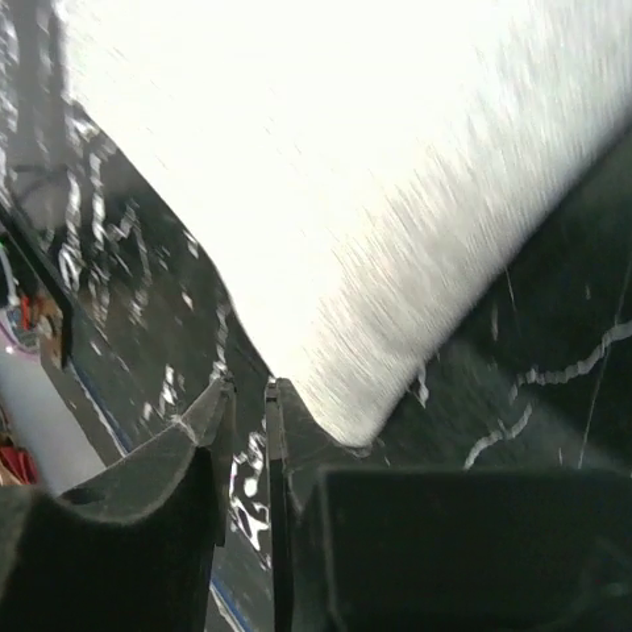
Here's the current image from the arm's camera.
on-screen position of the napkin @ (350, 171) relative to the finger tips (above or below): above
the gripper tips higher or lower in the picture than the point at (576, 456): higher
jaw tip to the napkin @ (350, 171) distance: 77 mm
